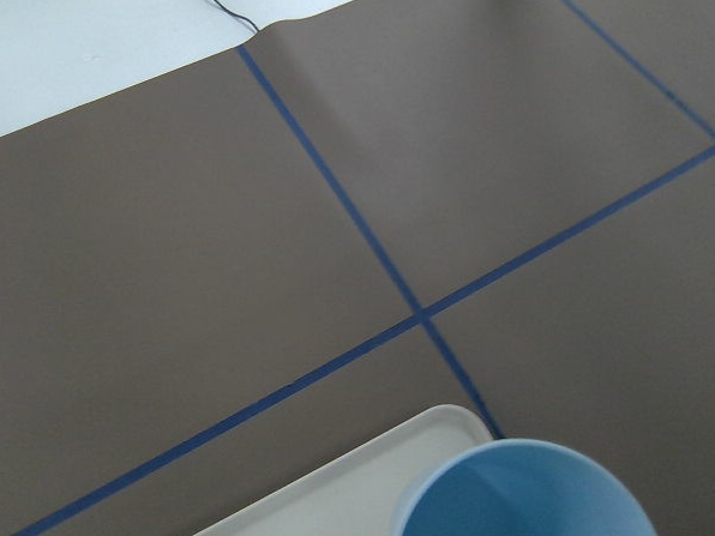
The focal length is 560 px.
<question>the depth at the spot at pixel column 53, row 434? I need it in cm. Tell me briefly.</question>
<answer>Somewhere near 45.2 cm.</answer>
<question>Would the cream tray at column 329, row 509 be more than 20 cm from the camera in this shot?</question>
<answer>yep</answer>
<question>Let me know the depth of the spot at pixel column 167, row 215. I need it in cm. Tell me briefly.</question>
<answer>Roughly 55.5 cm.</answer>
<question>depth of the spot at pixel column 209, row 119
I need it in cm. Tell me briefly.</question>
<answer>I'd estimate 61.3 cm.</answer>
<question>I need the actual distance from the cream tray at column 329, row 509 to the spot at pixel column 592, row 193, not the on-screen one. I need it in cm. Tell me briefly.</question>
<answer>About 40.7 cm apart.</answer>
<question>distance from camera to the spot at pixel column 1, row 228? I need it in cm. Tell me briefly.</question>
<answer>54.0 cm.</answer>
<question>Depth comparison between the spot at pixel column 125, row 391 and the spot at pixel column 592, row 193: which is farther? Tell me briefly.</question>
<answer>It's the spot at pixel column 592, row 193.</answer>
